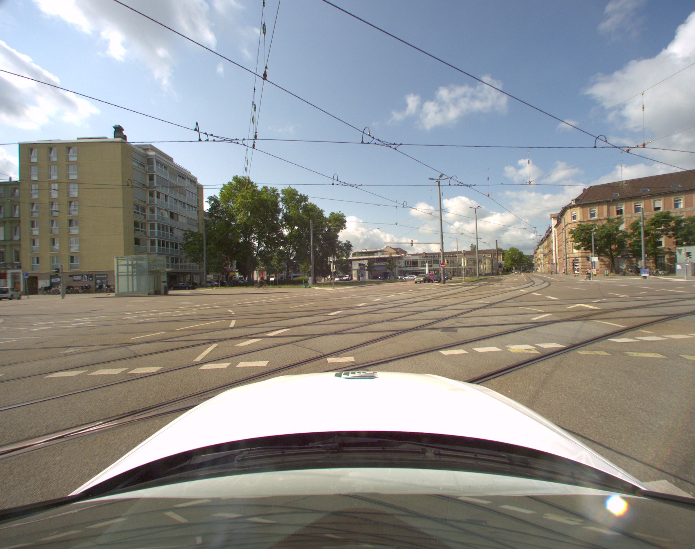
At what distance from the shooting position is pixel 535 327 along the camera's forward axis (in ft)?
22.0

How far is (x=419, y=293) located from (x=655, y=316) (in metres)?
12.8

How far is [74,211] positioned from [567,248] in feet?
316

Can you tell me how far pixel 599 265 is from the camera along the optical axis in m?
55.3

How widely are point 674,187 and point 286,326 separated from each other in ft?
256

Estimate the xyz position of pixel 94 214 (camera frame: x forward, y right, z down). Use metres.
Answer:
(39.63, -39.34, -8.77)

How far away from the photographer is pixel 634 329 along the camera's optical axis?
20.3 ft

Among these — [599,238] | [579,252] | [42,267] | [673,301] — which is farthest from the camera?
[579,252]

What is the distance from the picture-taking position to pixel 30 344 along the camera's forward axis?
7208mm

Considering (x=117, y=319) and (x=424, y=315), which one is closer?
(x=424, y=315)

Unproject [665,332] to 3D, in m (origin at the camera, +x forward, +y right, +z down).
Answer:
(5.78, 6.95, 1.31)

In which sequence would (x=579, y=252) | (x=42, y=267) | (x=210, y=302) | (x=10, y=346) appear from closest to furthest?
(x=10, y=346)
(x=210, y=302)
(x=42, y=267)
(x=579, y=252)

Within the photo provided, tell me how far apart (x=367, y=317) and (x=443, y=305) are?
15.3 ft

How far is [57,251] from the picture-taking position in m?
39.9

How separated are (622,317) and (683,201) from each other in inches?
2743

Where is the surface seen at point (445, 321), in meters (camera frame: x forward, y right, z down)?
(8.08, 2.88, 1.50)

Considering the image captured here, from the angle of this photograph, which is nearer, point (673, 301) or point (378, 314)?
point (378, 314)

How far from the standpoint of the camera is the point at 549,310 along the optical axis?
31.4 ft

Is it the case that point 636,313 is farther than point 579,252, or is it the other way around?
point 579,252

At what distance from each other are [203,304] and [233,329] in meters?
11.8

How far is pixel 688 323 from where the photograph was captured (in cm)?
667

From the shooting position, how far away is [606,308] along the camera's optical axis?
378 inches

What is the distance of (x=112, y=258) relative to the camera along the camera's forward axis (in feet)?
130
